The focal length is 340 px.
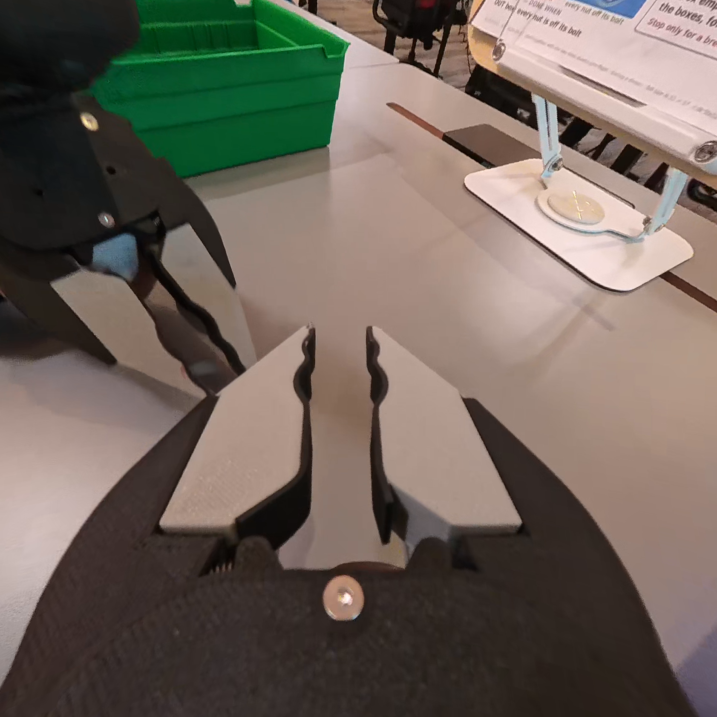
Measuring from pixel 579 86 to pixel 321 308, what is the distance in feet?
0.848

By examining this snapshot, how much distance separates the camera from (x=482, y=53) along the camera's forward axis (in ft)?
1.129

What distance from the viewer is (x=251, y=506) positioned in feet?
0.213

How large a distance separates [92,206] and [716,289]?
20.68 inches

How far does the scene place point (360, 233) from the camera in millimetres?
346

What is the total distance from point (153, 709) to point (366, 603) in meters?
0.028

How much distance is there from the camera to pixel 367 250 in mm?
331

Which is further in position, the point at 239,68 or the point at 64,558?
the point at 239,68

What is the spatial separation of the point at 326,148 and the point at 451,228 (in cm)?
20.5

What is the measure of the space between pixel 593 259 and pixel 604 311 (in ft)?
0.239

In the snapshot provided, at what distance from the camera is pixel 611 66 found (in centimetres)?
26.9

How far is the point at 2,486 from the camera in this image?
0.565 feet

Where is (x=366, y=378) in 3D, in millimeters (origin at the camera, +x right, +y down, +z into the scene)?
(5, 14, 246)

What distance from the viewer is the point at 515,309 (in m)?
0.310

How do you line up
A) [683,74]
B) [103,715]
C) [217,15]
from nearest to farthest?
[103,715]
[683,74]
[217,15]

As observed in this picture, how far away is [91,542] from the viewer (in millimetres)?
57

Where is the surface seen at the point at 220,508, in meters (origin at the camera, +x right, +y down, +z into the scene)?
(-0.027, 0.029, 0.064)

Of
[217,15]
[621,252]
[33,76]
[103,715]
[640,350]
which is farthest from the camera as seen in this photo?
[217,15]

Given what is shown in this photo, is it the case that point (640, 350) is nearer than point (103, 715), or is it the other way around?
point (103, 715)

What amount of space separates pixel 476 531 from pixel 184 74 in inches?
15.70

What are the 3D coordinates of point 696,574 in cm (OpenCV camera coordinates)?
(18.7, 12.0, 20.0)

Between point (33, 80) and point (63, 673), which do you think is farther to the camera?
point (33, 80)

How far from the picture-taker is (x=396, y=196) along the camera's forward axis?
395 millimetres
